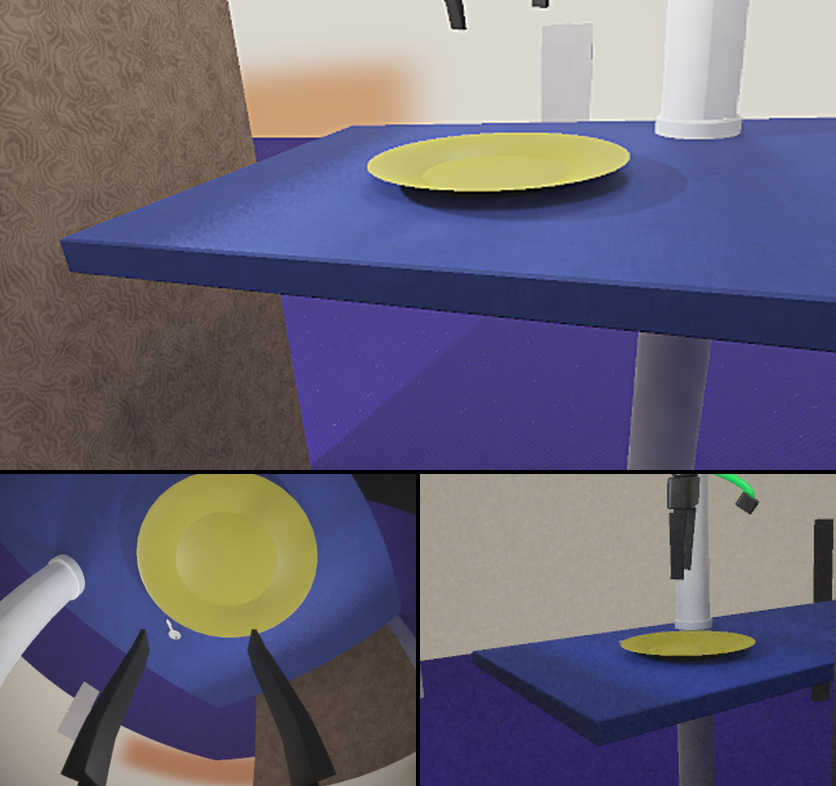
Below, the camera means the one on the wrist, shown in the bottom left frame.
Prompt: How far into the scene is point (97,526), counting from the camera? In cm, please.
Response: 22.1 centimeters

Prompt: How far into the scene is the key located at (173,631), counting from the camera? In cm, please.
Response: 33.9 centimeters

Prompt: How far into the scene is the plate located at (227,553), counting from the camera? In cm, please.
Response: 23.2 centimeters

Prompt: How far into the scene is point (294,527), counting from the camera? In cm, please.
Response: 18.7 centimeters

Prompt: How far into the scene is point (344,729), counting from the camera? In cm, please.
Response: 38.5 centimeters

